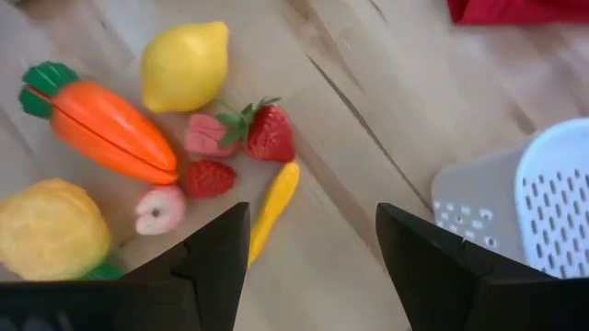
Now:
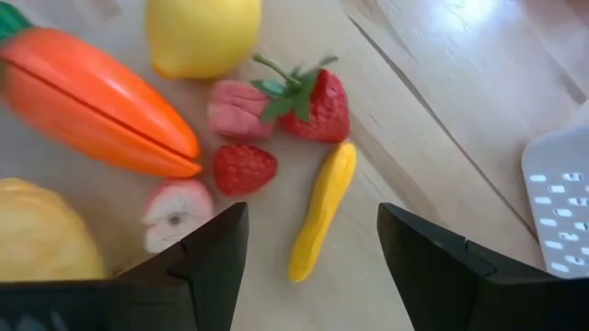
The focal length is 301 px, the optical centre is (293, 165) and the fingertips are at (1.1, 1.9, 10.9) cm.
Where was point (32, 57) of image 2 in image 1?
[71, 104]
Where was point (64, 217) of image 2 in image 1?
[87, 206]
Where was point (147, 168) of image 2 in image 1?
[139, 177]
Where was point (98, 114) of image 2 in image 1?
[110, 142]
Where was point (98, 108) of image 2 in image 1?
[109, 139]
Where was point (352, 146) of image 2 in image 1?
[296, 166]
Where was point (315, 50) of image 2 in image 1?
[277, 86]
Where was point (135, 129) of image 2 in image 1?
[133, 153]
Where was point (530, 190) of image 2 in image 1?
[435, 212]
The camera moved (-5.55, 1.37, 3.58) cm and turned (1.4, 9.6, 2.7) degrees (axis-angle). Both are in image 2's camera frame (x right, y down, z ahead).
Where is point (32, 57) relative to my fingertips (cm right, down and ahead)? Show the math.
In image 1: (71, 104)
Lens distortion: small
Corrected for the turn = (71, 104) rotated by (-1.4, -9.6, -2.7) degrees = (-20, 116)
Parallax in y = 116 - 57 = 59 px
Pixels from centre = 116 - 165 = -49 px
Depth = (focal length · move down - pixels from centre · move ahead) / parallax = (301 · 1.37 - (-49) · 3.58) / 59 = (412.37 - (-175.42)) / 59 = 587.79 / 59 = 10.0 cm
Right of the camera = (x - centre x) · depth / focal length = (32 - 293) · 10.0 / 301 = -8.7 cm
Down from the camera = (y - centre y) · depth / focal length = (57 - 165) · 10.0 / 301 = -3.6 cm
From the fingertips = (right, down, depth) - fingertips = (-8.7, -3.6, 10.0) - (1.1, 1.9, 10.9) = (-9.8, -5.5, -0.9) cm
Would closing now pinch that exact spot? no
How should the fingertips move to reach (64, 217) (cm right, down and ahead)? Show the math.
In image 1: (87, 206)
Lens distortion: small
Corrected for the turn = (87, 206) rotated by (-1.4, -9.6, -2.7) degrees = (4, 233)
Parallax in x = 4 - 64 = -60 px
Pixels from centre = 4 - 293 = -289 px
Depth = (focal length · move right - pixels from centre · move ahead) / parallax = (301 · (-5.55) - (-289) · 3.58) / (-60) = (-1670.55 - (-1034.62)) / (-60) = -635.93 / (-60) = 10.6 cm
Right of the camera = (x - centre x) · depth / focal length = (64 - 293) · 10.6 / 301 = -8.1 cm
Down from the camera = (y - centre y) · depth / focal length = (217 - 165) · 10.6 / 301 = 1.8 cm
From the fingertips = (right, down, depth) - fingertips = (-8.1, 1.8, 10.6) - (1.1, 1.9, 10.9) = (-9.2, -0.1, -0.3) cm
Would closing now pinch that exact spot? no
